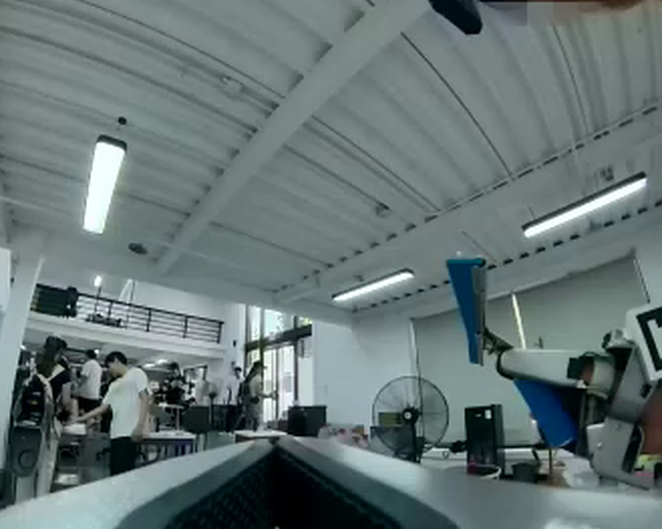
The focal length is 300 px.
Say how far pixel 159,85 is from pixel 153,431. Measure in m. Leave out the unit. -> 3.37
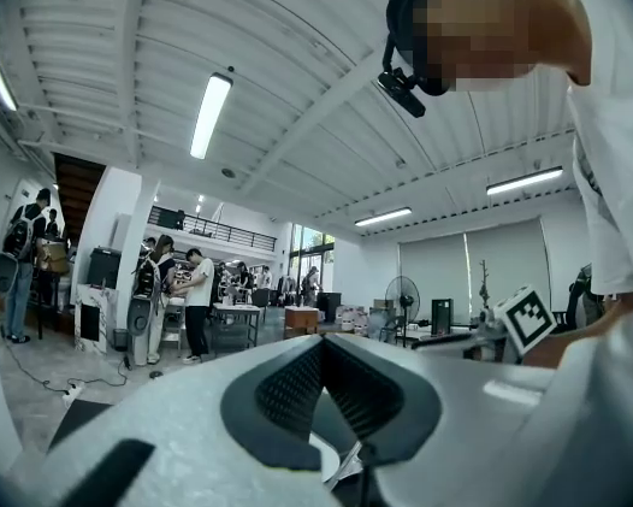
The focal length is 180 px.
Say how far pixel 229,181 is from pixel 431,222. Measure in m. Leave out the unit. -> 4.59
